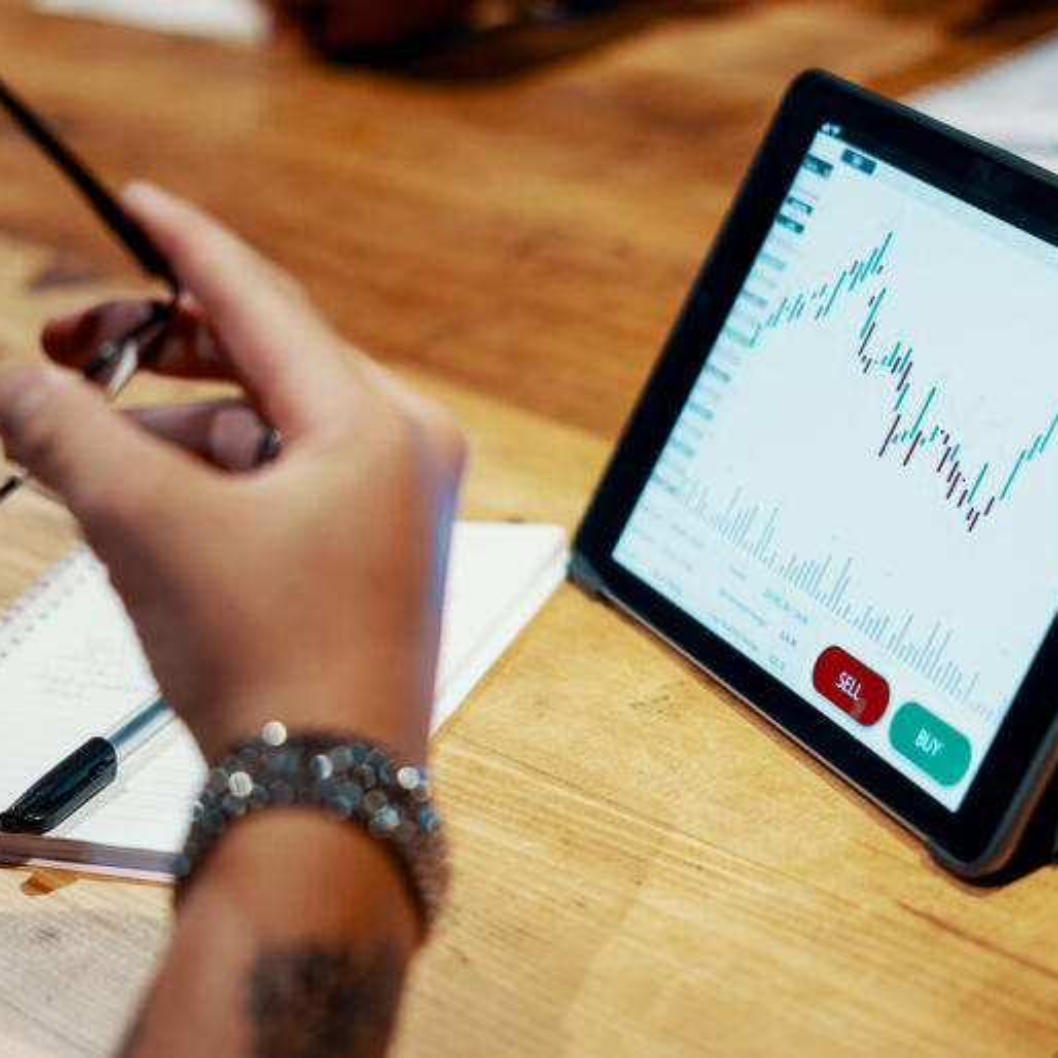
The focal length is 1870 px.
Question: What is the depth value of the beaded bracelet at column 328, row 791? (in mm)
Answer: 436 millimeters, roughly.

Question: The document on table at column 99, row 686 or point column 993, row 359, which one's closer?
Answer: Point column 993, row 359 is nearer the lens.

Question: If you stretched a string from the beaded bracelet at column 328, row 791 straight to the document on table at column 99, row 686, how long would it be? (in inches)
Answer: Around 8.3 inches, point to point.

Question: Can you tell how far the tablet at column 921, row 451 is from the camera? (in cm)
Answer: That's 54.8 centimeters.

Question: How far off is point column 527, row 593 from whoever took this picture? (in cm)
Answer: 65.9 centimeters, roughly.

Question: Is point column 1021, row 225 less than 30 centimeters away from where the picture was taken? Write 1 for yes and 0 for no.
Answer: 0

